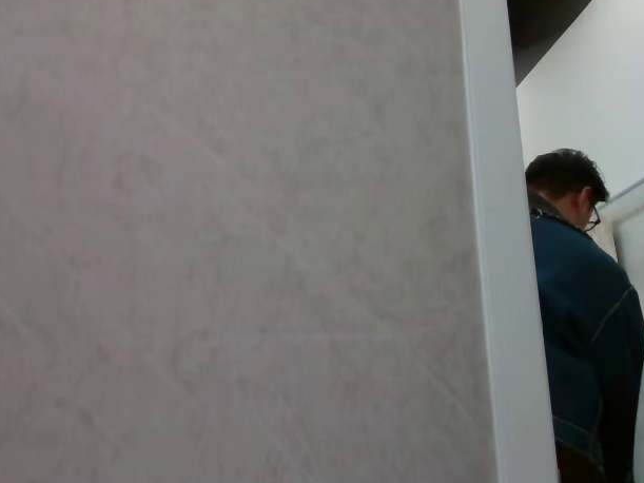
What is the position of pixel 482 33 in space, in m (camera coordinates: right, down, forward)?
(0.194, -0.252, 0.777)

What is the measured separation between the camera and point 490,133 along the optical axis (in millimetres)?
735

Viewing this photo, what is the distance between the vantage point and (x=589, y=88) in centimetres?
408.6

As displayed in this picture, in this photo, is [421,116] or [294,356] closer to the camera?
[294,356]

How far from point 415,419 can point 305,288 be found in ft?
0.55

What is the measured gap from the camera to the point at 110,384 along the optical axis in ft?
1.92

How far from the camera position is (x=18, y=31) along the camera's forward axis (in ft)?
2.25

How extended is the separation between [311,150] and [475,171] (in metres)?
0.19

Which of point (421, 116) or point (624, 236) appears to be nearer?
point (421, 116)

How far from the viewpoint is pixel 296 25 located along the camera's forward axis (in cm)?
74.4

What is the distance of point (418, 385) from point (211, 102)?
0.37m

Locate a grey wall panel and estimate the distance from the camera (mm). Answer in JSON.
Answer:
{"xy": [223, 239], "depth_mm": 647}

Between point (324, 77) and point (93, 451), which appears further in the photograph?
point (324, 77)

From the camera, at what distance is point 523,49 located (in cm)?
491.6

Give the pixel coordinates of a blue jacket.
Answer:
(577,323)

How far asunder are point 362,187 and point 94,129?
0.935ft

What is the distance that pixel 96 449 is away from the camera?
56.6 cm

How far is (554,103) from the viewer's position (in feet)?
14.78

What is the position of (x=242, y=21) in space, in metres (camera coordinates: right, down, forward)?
(-0.090, -0.251, 0.734)
